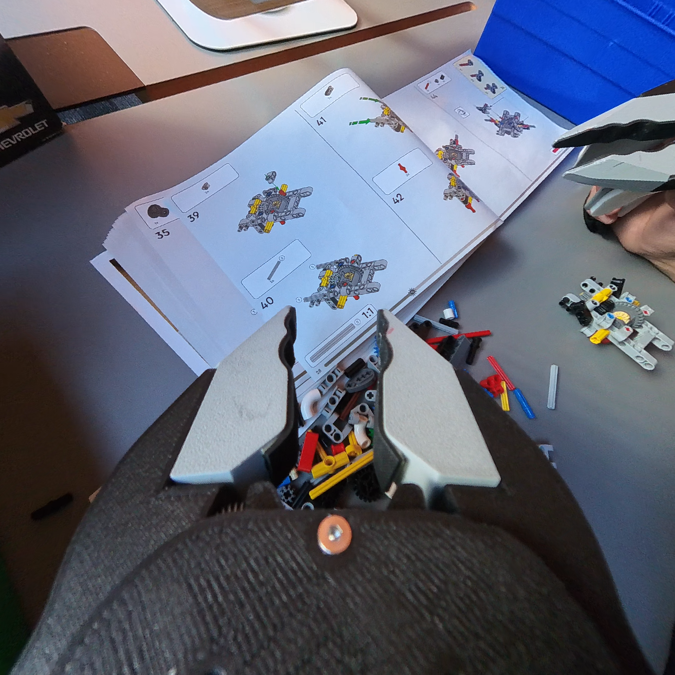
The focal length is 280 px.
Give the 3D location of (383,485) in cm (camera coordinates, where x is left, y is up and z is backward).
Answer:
(-1.3, -4.0, -7.7)

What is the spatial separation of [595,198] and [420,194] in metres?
0.15

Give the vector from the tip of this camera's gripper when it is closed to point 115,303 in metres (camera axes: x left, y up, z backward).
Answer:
(0.151, 0.008, -0.041)

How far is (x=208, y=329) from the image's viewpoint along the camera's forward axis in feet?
0.65

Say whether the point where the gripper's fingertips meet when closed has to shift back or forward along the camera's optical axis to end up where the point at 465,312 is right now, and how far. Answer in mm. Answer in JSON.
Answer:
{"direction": "forward", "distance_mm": 96}

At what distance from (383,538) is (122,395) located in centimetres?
18.9

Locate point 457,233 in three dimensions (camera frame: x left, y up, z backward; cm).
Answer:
(-9.5, 8.2, -22.5)

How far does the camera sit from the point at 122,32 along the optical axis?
282mm

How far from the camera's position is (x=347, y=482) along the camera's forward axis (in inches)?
7.13

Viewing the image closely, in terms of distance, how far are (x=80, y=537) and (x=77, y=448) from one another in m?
0.15

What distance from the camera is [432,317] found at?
240 millimetres

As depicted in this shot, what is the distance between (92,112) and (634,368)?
535 mm

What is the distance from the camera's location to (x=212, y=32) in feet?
0.99

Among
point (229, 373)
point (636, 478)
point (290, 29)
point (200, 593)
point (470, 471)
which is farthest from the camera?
point (290, 29)

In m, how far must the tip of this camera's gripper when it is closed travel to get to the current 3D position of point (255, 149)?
0.18

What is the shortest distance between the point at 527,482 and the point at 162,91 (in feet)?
1.29

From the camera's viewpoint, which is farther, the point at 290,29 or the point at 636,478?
the point at 290,29

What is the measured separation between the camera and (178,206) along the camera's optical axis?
0.737ft

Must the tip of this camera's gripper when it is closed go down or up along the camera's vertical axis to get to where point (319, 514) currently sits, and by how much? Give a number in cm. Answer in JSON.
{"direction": "down", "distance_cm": 4.8}

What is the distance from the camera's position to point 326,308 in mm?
208

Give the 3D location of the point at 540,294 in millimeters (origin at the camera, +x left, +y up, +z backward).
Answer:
(-195, 42, -272)

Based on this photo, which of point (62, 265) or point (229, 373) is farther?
point (62, 265)

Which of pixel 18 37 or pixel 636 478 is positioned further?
pixel 18 37

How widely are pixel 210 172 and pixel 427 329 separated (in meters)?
0.22

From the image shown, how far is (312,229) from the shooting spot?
221 mm

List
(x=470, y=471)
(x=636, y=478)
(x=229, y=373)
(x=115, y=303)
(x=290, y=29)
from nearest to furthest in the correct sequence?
(x=470, y=471) → (x=229, y=373) → (x=115, y=303) → (x=636, y=478) → (x=290, y=29)

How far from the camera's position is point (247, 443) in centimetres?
7.0
